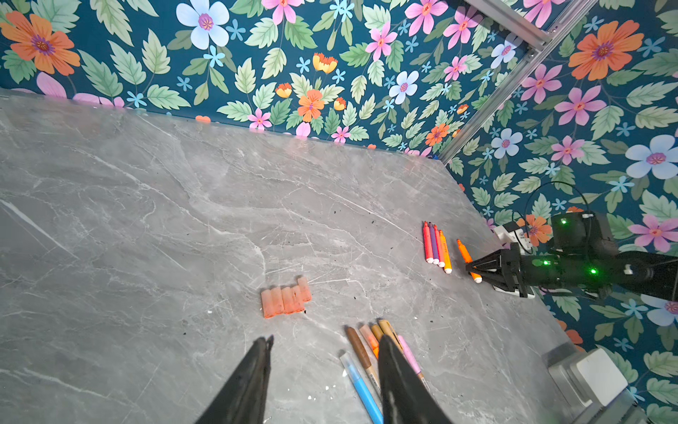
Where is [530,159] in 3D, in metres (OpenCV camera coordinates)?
(0.614, -0.152, 0.714)

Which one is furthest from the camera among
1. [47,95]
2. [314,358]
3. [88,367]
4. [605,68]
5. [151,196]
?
[605,68]

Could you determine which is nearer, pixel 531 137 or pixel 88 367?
pixel 88 367

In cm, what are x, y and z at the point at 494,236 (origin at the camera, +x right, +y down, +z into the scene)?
(52.2, 6.6, 74.1)

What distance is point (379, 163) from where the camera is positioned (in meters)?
0.73

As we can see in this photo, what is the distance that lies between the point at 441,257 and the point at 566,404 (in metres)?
0.35

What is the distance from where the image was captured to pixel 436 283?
1.721 ft

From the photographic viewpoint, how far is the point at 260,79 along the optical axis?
531 millimetres

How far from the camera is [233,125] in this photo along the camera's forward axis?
57.0 centimetres

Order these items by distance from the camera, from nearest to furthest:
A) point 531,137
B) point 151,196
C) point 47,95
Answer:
point 151,196, point 47,95, point 531,137

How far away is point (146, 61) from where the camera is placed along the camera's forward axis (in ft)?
1.46

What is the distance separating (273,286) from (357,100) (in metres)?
0.51

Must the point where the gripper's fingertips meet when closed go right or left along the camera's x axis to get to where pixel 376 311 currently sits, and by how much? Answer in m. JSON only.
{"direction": "right", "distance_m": 0.086}

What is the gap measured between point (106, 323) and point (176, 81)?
1.407 ft

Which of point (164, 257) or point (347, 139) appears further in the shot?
point (347, 139)

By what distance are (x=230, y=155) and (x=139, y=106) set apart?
0.21 metres

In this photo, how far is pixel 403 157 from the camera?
80.8cm

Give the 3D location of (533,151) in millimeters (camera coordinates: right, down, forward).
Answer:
(616, -174, 707)

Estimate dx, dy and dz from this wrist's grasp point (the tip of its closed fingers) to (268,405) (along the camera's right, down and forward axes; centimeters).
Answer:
(-7.2, 17.1, 19.6)

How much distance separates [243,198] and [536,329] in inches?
28.91

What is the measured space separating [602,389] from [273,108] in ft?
2.94

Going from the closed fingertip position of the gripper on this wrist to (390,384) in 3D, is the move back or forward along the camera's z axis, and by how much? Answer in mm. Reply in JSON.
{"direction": "back", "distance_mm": 19}

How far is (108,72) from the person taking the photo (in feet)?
1.44

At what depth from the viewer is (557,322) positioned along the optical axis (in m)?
0.62

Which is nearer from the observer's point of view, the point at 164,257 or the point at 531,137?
the point at 164,257

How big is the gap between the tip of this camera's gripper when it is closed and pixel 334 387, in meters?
0.29

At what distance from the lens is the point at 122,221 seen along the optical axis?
0.35m
